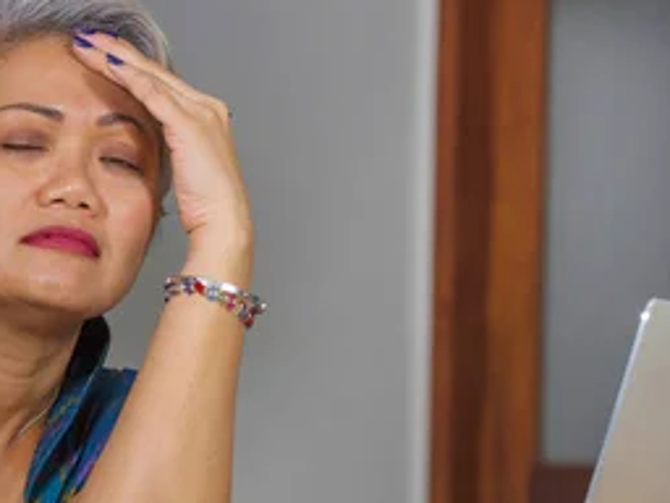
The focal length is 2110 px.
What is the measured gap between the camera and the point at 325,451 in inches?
174

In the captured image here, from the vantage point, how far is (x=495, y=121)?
4.78m

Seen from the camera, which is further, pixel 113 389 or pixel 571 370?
pixel 571 370

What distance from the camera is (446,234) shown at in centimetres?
470

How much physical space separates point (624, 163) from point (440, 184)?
0.40 m

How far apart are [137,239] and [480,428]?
121 inches

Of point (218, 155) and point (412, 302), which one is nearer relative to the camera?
point (218, 155)

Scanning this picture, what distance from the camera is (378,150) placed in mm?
4574

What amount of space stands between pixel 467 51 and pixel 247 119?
2.39 ft

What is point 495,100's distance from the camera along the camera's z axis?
4.77 metres

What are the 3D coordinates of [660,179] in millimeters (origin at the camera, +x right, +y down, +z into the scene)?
(696, -154, 4592)

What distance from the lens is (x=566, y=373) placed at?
468 centimetres

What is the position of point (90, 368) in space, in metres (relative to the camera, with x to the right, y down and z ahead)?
(-0.22, 0.10, 1.86)

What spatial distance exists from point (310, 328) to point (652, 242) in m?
0.79

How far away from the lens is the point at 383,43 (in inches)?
182

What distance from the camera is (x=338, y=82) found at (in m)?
4.44

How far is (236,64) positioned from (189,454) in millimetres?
2674

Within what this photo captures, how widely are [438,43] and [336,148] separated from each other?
0.46m

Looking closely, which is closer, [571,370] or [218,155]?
[218,155]

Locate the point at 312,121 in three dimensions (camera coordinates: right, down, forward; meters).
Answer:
(-0.05, -0.27, 4.35)

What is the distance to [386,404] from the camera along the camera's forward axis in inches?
181
